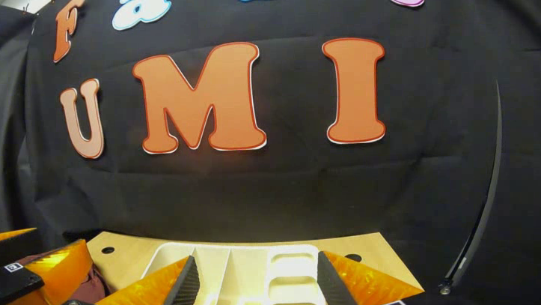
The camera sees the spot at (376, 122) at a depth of 60.0 centimetres.
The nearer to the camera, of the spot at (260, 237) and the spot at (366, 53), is the spot at (366, 53).
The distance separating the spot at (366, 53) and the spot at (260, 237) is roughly 71.0 centimetres.
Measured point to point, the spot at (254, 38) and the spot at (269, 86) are 15.5 centimetres apart.
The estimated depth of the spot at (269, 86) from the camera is 58.8 centimetres.
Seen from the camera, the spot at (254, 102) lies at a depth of 60.0 centimetres.
